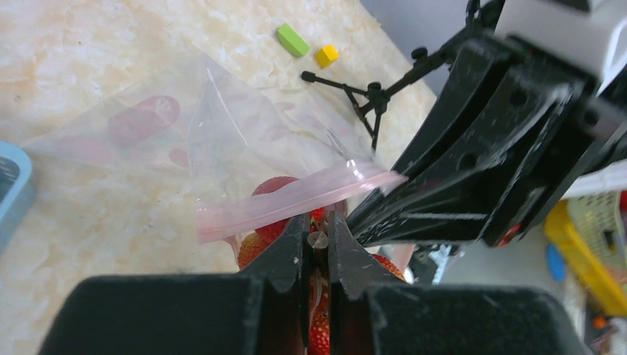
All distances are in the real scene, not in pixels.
the point at (463, 211) to the point at (577, 231) dist	754mm.
the point at (577, 231) to the point at (506, 100) depth separation	586mm.
depth separation the point at (202, 29) to the point at (341, 26)	154mm.
